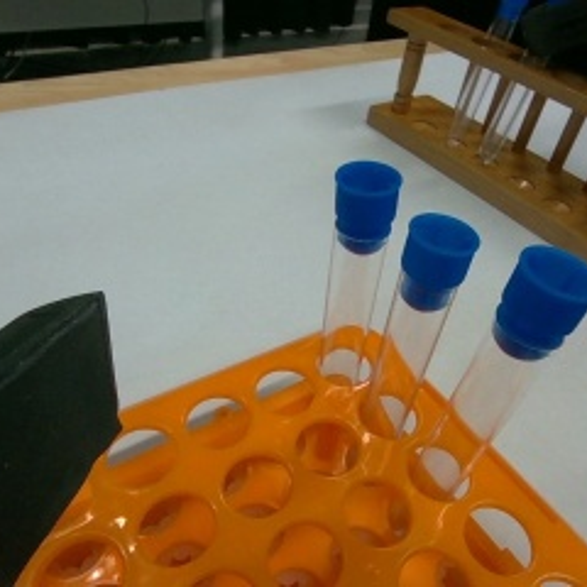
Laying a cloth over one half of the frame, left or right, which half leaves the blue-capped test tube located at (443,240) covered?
right
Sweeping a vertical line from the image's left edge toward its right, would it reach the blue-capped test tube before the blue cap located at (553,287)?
yes
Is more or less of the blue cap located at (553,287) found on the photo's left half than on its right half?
less
